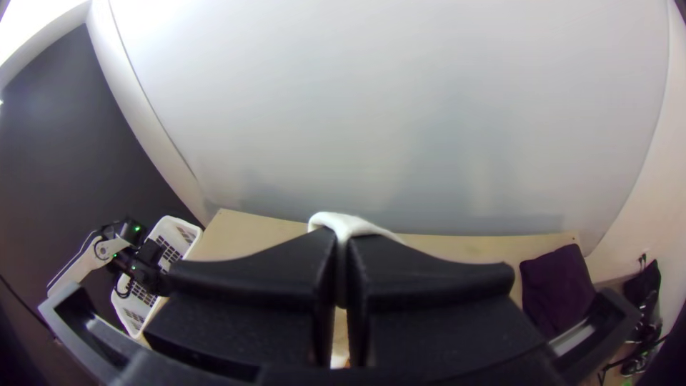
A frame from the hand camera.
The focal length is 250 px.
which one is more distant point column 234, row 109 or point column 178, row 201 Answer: point column 178, row 201
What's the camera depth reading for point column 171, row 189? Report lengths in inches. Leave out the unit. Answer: 58.4
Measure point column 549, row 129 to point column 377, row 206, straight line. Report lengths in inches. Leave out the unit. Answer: 21.6
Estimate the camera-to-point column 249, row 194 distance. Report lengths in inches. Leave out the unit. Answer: 39.6
